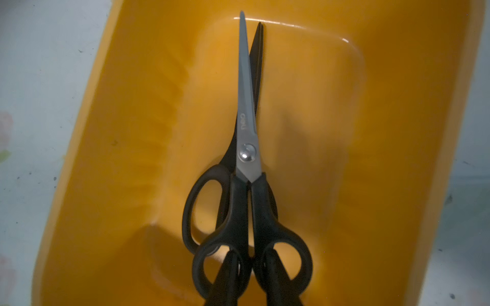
With a tolerance of 0.65 in, is the gripper pointed at the dark blue-handled scissors located at (247, 180)?
A. Yes
B. No
B
